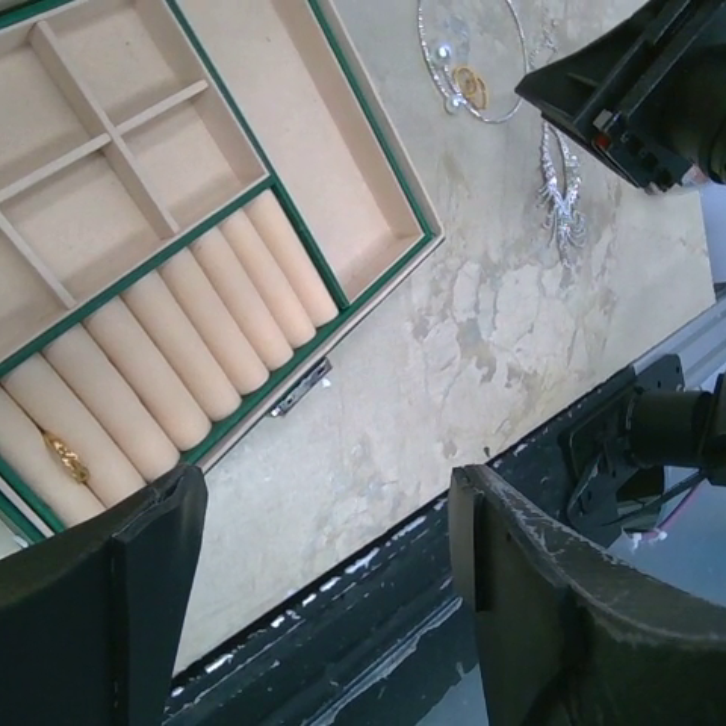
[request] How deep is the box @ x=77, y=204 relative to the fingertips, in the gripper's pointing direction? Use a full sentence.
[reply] The forward offset of the box from the gripper's fingertips along the tool axis is 11.9 centimeters.
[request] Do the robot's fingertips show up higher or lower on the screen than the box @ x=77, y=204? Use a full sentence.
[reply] The robot's fingertips are lower in the picture.
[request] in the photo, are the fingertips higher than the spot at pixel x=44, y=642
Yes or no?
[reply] Yes.
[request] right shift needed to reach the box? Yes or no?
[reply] no
